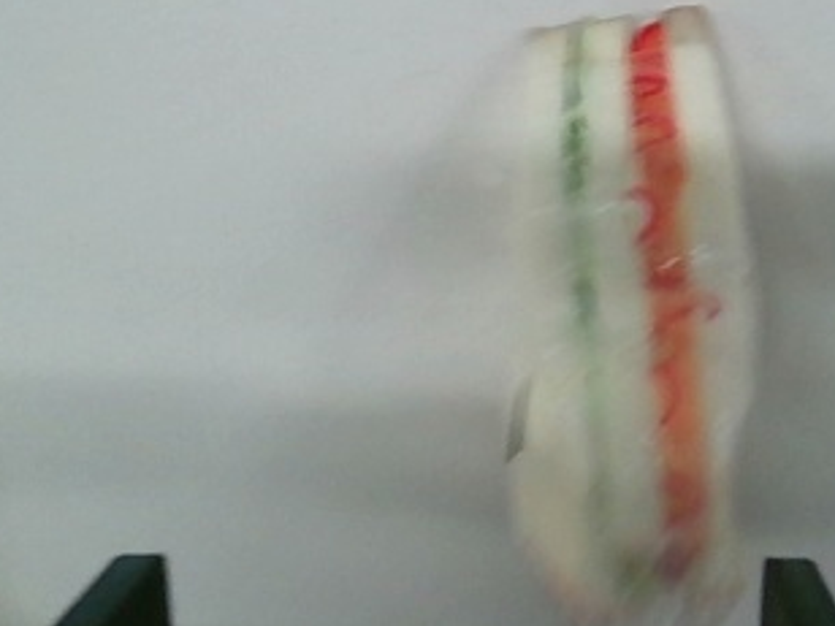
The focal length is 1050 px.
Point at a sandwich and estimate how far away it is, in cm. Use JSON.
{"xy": [627, 307], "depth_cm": 25.9}
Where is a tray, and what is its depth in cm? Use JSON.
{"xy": [85, 120], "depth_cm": 28.6}
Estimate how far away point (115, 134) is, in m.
0.287
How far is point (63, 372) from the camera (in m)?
0.305
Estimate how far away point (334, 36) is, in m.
0.280
